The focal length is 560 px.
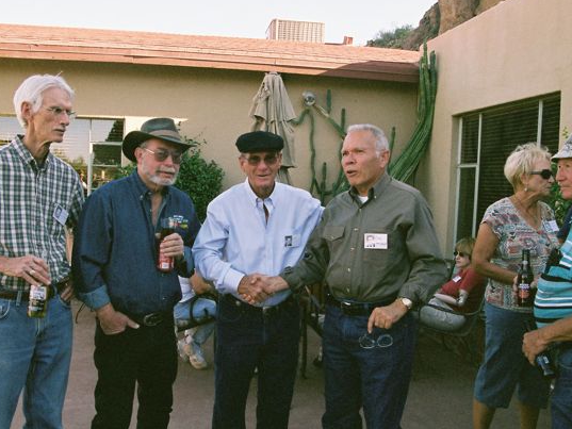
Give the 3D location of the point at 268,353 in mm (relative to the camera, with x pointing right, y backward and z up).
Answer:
(-103, -3342, -839)

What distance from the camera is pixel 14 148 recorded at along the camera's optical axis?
2.74 meters

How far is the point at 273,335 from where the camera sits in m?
3.32

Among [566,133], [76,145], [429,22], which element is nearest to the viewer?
[566,133]

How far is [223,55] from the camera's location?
913 cm

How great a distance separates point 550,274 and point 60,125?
257 cm

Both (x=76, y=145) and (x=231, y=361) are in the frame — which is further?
(x=76, y=145)

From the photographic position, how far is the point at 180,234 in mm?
3328

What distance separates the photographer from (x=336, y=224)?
128 inches

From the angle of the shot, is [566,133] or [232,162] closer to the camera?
[566,133]

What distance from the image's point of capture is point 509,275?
3718 millimetres

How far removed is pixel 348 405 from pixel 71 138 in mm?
7727

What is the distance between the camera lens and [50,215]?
2.86 m

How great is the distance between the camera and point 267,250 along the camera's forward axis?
340 centimetres

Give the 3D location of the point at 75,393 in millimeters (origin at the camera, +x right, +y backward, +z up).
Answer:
(-1857, -4833, -1576)

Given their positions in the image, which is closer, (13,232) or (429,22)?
(13,232)

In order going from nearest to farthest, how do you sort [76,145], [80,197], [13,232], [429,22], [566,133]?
1. [13,232]
2. [80,197]
3. [566,133]
4. [76,145]
5. [429,22]

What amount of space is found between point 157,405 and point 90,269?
96cm

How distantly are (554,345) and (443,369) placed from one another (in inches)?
131

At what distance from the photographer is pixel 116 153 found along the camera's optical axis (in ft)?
31.3

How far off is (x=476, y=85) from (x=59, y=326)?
23.4 ft

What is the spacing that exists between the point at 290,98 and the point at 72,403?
6562 mm

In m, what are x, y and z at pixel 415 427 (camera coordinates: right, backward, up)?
(1.03, -4.44, -1.69)
